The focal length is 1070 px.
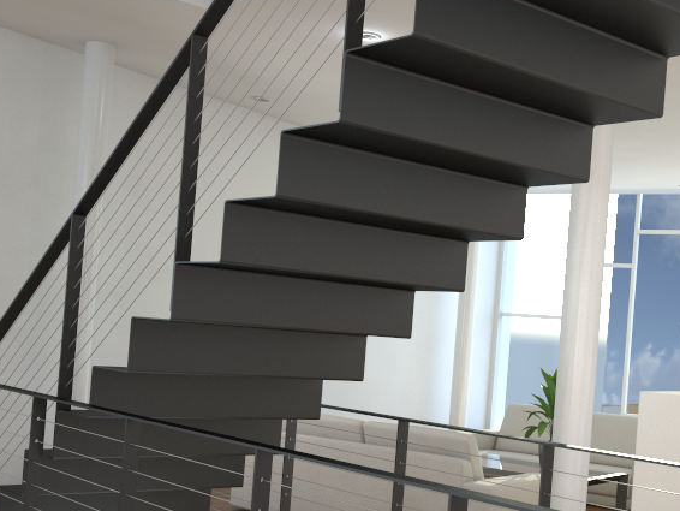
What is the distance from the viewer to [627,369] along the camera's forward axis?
9078mm

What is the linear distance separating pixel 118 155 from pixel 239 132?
3.57 metres

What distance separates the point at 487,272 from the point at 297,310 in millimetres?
6552

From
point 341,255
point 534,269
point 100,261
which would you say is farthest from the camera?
point 534,269

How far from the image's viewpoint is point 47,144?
5861 millimetres

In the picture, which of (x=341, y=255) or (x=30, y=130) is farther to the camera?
(x=30, y=130)

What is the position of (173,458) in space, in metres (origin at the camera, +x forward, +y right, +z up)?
(4.20, -0.65, -0.80)

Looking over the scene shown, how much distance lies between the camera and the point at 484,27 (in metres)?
2.50

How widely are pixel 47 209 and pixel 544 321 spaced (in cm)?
515

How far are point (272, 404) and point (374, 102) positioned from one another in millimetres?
1605

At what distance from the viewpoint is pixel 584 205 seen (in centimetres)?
397

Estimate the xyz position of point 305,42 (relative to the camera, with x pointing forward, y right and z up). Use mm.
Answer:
(5354, -163, 1042)

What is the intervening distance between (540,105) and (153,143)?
392 cm

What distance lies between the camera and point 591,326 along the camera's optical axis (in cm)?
394

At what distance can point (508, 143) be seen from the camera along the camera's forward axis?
2.90 m

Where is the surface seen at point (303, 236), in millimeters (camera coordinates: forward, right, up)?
(3082, -103, 54)

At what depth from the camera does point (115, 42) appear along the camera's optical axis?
18.8 feet

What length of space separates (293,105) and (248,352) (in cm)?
355

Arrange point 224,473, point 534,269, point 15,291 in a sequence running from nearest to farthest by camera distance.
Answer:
point 224,473, point 15,291, point 534,269

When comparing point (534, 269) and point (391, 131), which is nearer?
point (391, 131)

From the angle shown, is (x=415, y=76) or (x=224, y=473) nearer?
(x=415, y=76)

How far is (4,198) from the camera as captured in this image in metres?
5.65

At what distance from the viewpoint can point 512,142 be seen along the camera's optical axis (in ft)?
9.53
